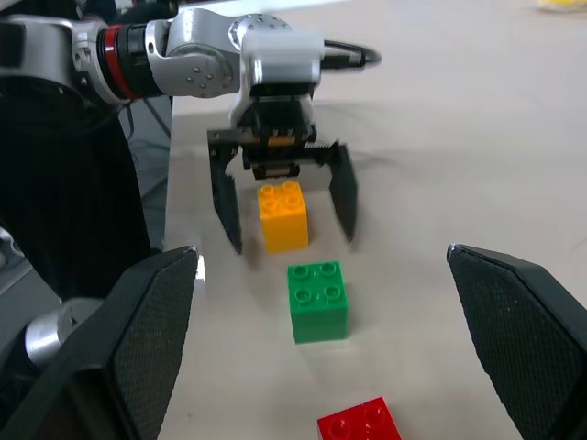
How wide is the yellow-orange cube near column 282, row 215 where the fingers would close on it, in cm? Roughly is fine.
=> 3 centimetres
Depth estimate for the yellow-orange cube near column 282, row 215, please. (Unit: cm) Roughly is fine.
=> 23 centimetres
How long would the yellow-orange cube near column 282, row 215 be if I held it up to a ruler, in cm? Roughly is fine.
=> 5 centimetres
